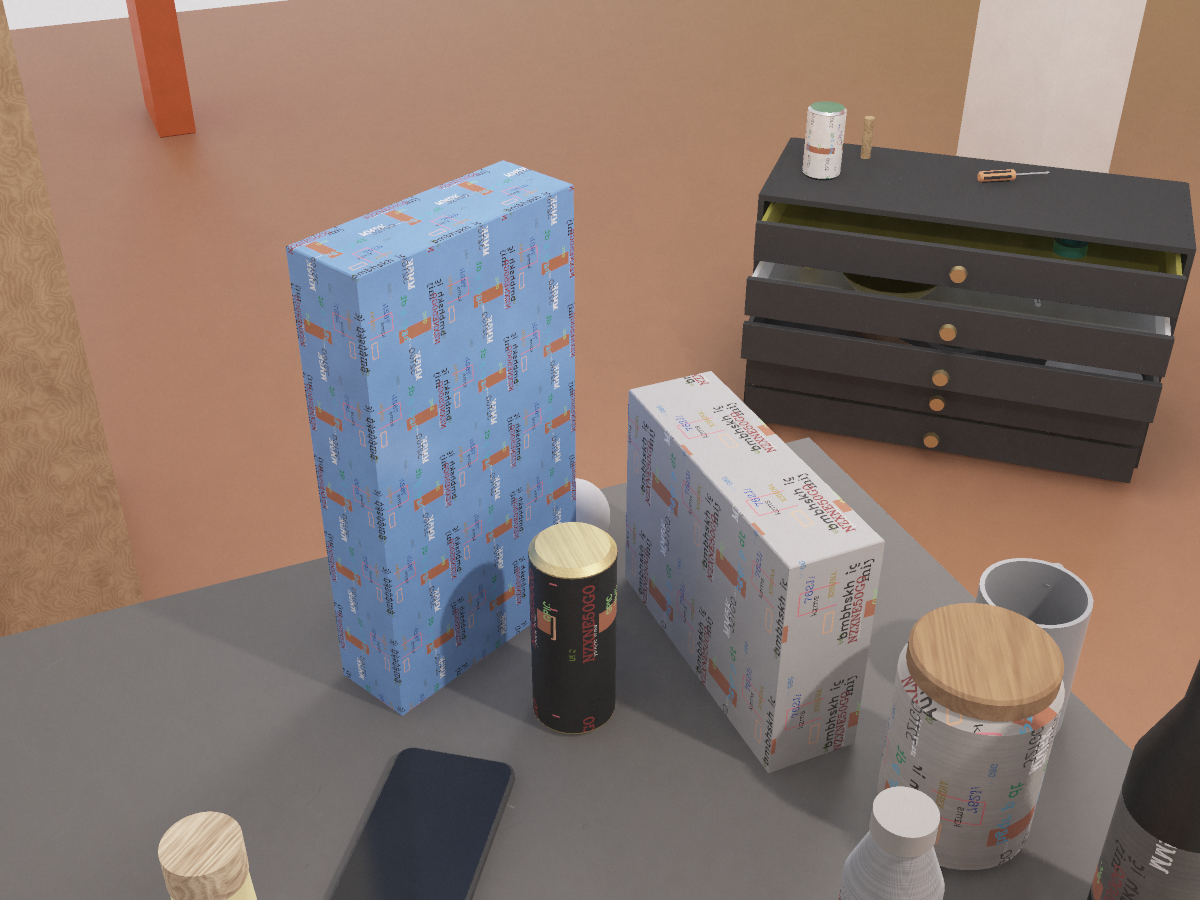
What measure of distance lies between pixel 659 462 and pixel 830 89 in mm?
3410

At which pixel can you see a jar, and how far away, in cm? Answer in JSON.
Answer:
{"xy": [975, 727], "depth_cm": 70.8}

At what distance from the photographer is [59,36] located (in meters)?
4.459

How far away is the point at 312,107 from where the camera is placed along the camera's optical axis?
12.792 ft

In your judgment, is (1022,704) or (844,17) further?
(844,17)

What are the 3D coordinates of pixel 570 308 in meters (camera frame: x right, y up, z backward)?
(-0.018, 0.088, -0.847)

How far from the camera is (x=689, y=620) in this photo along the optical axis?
894 mm

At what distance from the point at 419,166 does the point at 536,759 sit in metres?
2.875

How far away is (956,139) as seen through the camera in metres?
3.706

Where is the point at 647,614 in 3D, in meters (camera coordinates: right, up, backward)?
(0.034, -0.116, -0.957)

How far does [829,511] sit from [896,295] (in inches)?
61.49

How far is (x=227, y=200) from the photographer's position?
3.338 meters

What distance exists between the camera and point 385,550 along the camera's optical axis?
0.798 meters

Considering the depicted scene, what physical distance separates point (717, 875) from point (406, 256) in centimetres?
38.7

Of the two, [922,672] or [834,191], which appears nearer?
[922,672]

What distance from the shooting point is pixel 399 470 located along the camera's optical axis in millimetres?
781

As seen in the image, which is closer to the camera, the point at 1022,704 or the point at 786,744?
the point at 1022,704

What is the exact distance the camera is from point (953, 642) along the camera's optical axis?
2.418ft
